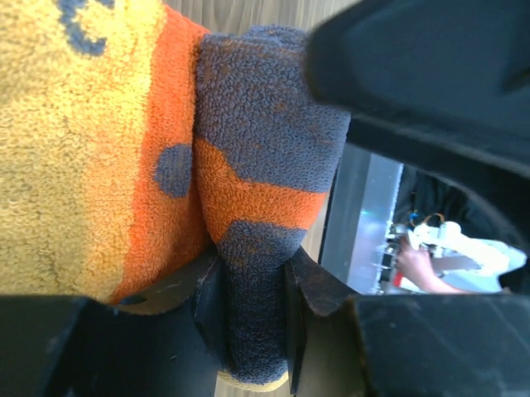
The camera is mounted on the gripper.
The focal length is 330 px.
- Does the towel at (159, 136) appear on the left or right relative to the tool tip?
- left
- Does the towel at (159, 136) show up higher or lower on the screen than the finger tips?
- higher
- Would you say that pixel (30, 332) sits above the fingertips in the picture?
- no
